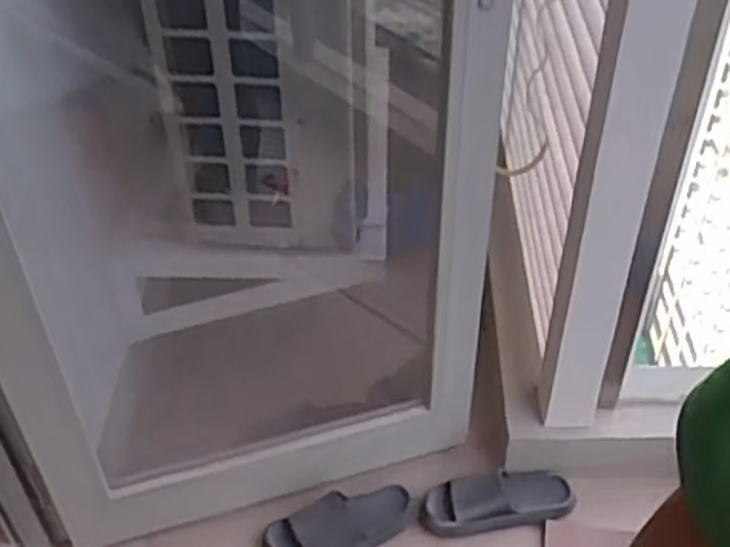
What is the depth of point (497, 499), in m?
1.589
